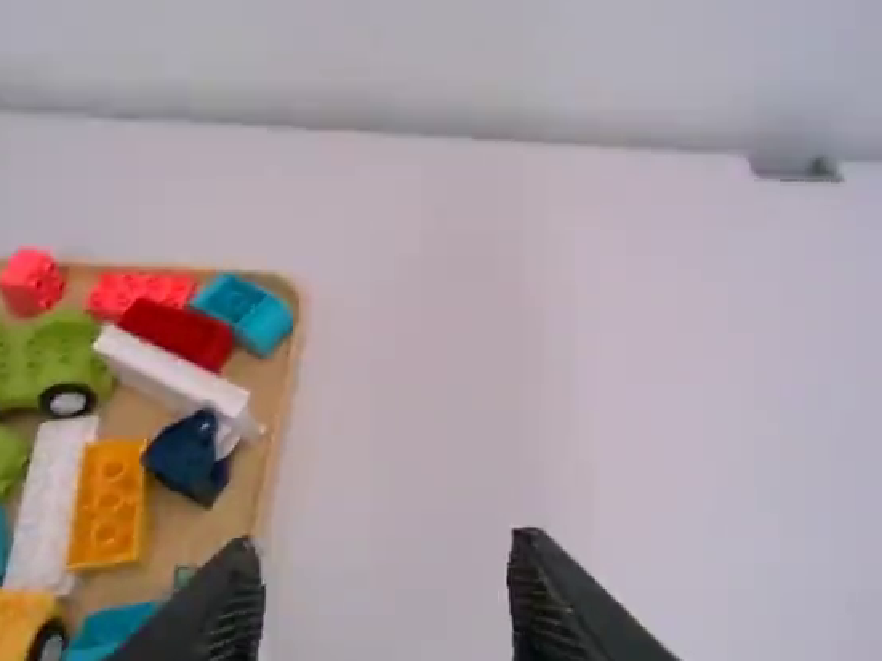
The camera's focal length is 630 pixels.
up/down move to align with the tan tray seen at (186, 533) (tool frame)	down: 15.1 centimeters
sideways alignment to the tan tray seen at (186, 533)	left: 9.8 centimeters
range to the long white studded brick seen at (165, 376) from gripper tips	25.3 centimeters
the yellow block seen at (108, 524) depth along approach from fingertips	15.3 centimeters
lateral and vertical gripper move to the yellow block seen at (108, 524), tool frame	left: 12.9 centimeters and down: 13.3 centimeters
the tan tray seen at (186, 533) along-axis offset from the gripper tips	16.5 centimeters
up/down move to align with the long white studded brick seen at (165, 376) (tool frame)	down: 8.6 centimeters
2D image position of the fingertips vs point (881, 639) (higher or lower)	higher
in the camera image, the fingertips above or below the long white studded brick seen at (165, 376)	below
